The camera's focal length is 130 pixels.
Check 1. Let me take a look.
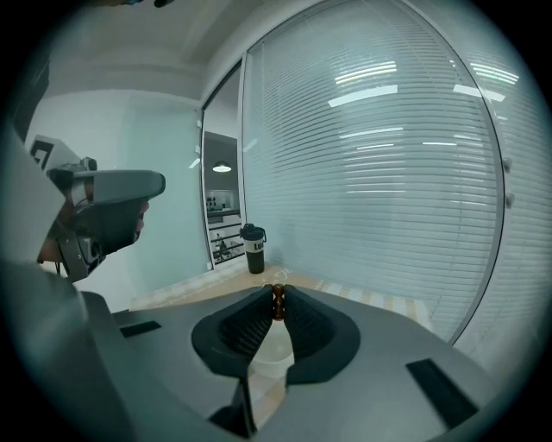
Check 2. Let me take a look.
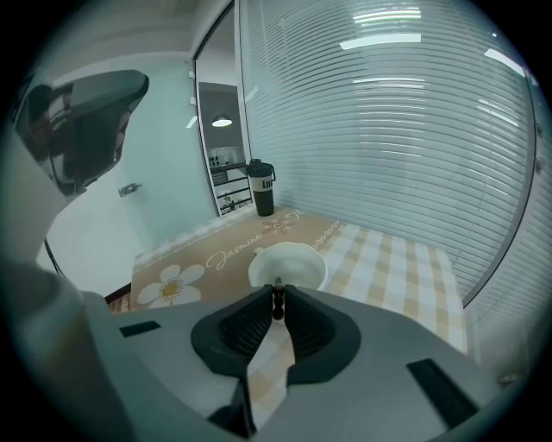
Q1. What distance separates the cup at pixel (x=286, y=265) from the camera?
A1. 209 mm.

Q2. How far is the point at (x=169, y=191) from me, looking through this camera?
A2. 990 mm.

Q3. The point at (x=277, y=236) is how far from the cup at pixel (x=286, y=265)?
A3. 174 mm.

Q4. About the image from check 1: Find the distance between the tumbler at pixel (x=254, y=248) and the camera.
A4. 507 mm.

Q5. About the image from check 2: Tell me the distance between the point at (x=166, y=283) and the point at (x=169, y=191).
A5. 1137 mm.

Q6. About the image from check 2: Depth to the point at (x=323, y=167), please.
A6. 414 mm.

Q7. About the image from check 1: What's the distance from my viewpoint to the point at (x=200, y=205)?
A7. 1261 mm.

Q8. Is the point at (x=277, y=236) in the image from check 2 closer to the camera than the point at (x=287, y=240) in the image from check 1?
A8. Yes.

